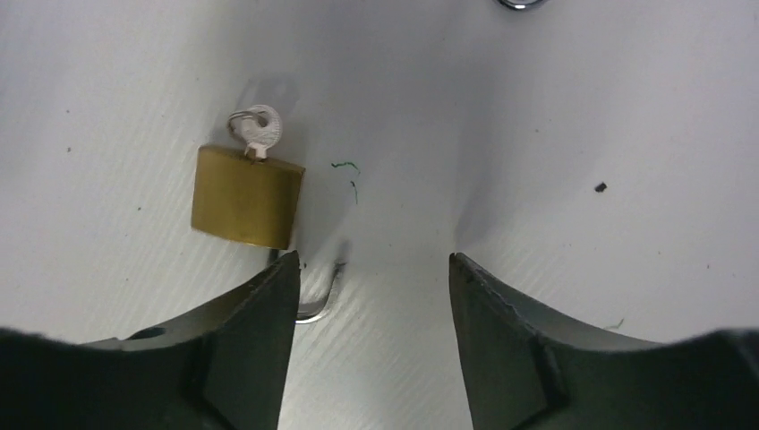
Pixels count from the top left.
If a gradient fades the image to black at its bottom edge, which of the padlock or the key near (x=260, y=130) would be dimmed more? The padlock
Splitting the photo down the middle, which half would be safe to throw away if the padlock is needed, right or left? Right
